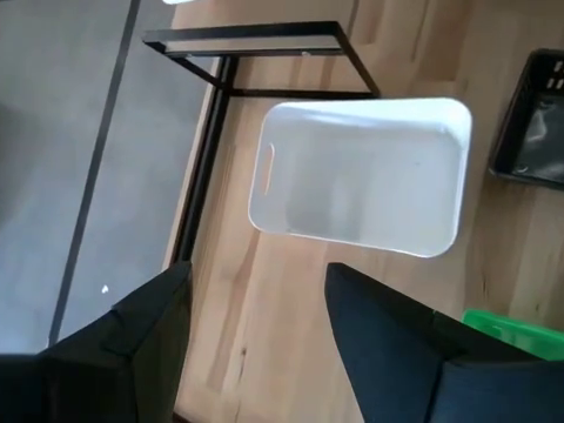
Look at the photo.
is the green basket at (x=549, y=344) more right than the gripper fingers
True or false? Answer: true
What is the distance between the camera and the white solid-walled rectangular plastic basket at (x=358, y=178)? Answer: 43.2cm
Say whether the arm needs to shift left or right to align with the white solid-walled rectangular plastic basket at (x=358, y=178). Answer: right
